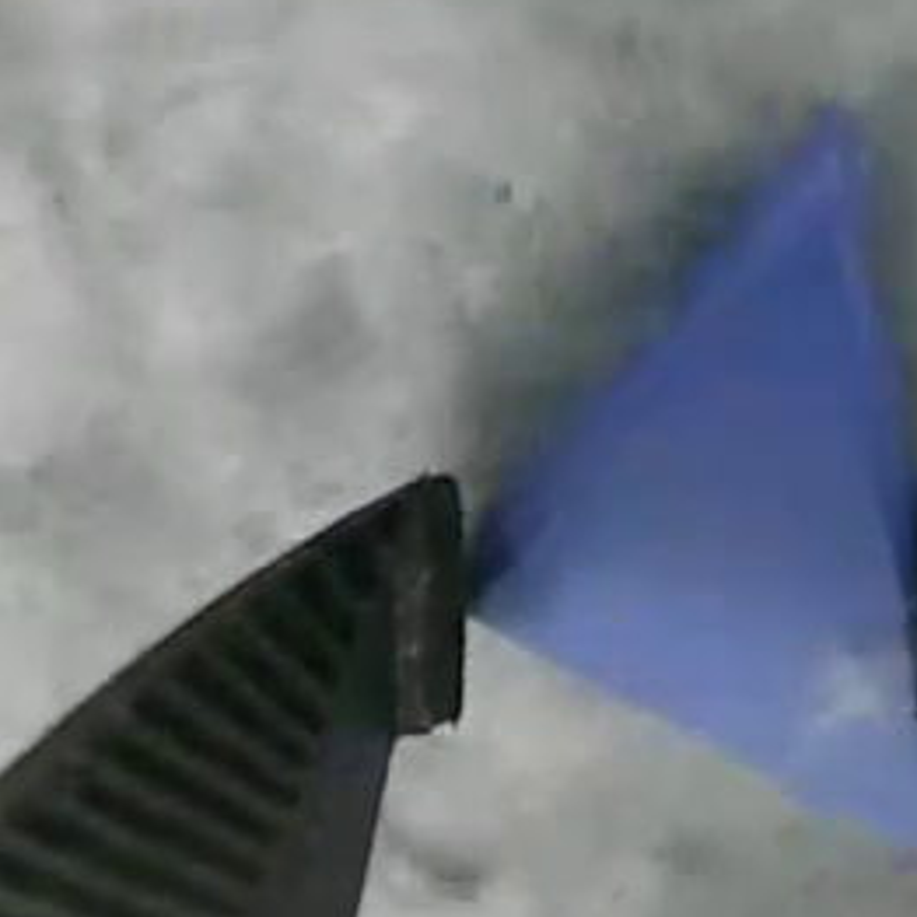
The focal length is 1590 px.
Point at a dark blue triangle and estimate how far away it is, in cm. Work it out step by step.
Position in the image: (701, 547)
Endpoints: (482, 539), (912, 480)
Span in the image = √((912 − 482)² + (539 − 480)²) = 434 px
Physical span ≈ 3.2 cm
Depth = focal length × physical span / span in the image = 1590 × 3.2 / 434 = 11.7 cm
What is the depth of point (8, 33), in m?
0.10
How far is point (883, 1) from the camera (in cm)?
9.8
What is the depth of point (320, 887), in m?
0.09
